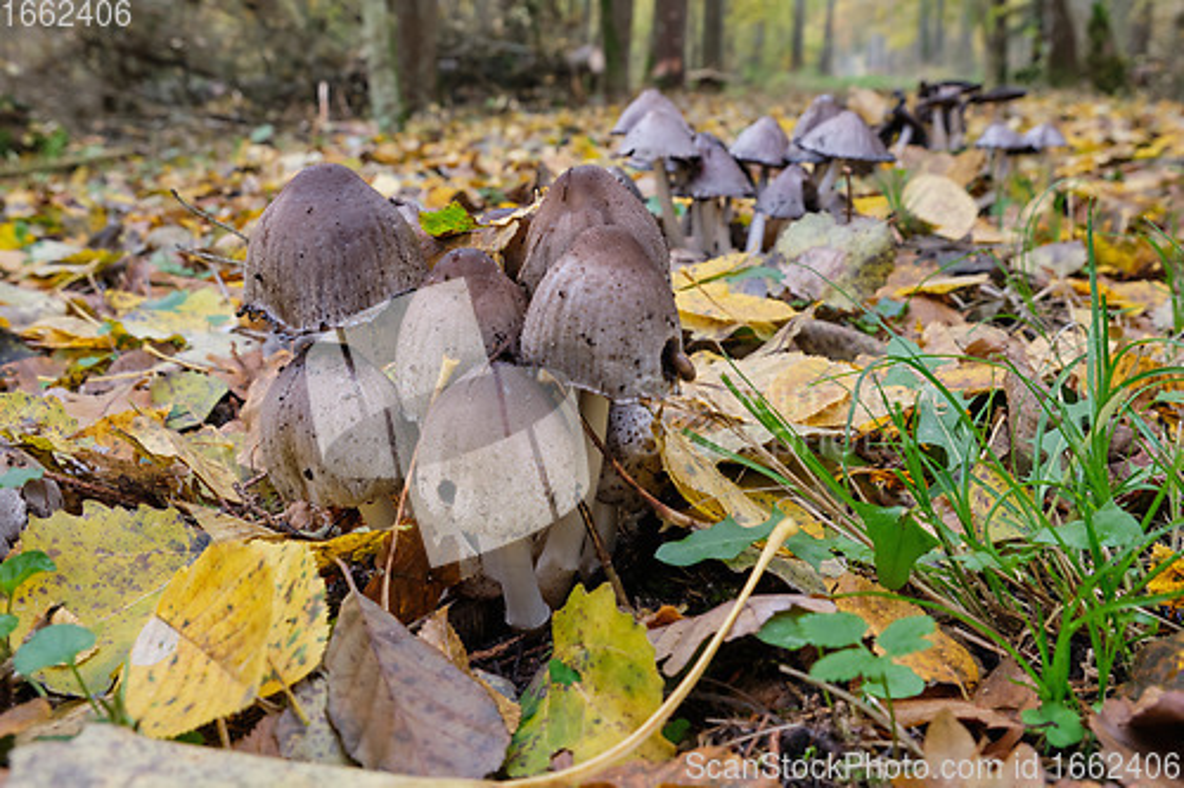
<question>Looking from the camera, how much further away is the mushroom stem located at (571, 521) than the small mushroom located at (602, 351)?
(a) 157 mm
(b) 51 mm
(c) 90 mm</question>
<answer>(b) 51 mm</answer>
<question>Looking from the camera, how much further away is the point at (640, 441) than the brown dry leaf located at (406, 701)?
(a) 48 mm
(b) 14 mm
(c) 26 mm
(d) 87 mm</question>
<answer>(d) 87 mm</answer>
<question>Estimate the distance between the camera and the gray mushroom cap located at (498, 460).
(a) 133 mm
(b) 286 mm</question>
<answer>(b) 286 mm</answer>
